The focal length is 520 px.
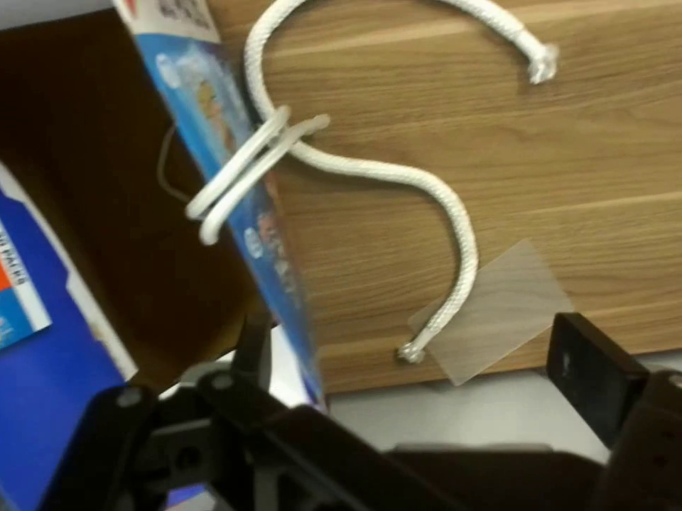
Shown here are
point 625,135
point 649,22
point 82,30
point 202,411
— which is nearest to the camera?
point 202,411

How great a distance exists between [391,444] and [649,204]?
317mm

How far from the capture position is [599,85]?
44.2 cm

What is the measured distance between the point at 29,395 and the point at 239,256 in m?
0.221

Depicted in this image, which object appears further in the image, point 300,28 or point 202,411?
point 300,28

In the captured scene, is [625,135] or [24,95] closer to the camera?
[24,95]

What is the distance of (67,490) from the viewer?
0.265 feet

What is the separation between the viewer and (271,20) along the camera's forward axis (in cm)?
40.1

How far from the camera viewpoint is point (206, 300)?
46.6 cm

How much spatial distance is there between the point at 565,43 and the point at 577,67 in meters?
0.022

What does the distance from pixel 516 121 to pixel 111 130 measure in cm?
33.6

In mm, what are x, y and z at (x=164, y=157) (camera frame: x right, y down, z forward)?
(-148, -82, 429)

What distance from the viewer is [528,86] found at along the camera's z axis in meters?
0.438

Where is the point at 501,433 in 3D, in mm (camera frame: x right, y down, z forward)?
(144, 161, 479)

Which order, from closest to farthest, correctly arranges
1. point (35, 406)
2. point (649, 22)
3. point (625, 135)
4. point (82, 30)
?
1. point (35, 406)
2. point (82, 30)
3. point (649, 22)
4. point (625, 135)

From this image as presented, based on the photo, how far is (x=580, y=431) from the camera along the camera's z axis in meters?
0.485

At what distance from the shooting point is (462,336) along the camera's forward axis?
1.677ft

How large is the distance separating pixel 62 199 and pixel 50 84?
93 mm

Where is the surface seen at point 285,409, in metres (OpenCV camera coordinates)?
(-0.010, 0.029, 0.097)

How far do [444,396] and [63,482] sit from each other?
0.480m

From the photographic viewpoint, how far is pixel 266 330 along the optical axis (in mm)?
141

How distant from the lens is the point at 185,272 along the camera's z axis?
458mm

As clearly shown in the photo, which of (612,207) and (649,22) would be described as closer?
(649,22)
